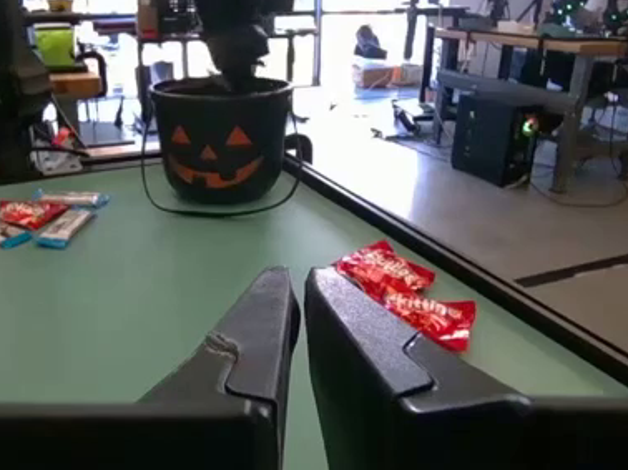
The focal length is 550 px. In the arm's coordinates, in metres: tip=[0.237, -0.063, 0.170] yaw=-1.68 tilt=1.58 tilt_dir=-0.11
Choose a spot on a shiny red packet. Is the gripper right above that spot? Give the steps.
Shiny red packet: pixel (381, 271)
Going straight down, the gripper lands: below the picture
Gap right in the picture ≈ 0.089 m
Gap up in the picture ≈ 0.298 m
Picture right, in the arm's axes = (cos(yaw), sin(yaw)) = (cos(-1.68), sin(-1.68)) = (-0.109, -0.994)
Picture up, in the arm's axes = (-sin(yaw), cos(yaw)) = (0.994, -0.109)
Move = gap right · picture right + gap up · picture up = 0.089 · (-0.109, -0.994) + 0.298 · (0.994, -0.109) = (0.287, -0.121) m
Target = tip + move = (0.237, -0.063) + (0.287, -0.121) = (0.524, -0.184) m
Length of the move = √(0.287² + (-0.121)²) = 0.311 m
Lined up (within 0.02 m)? 0.311 ≥ 0.02, so no
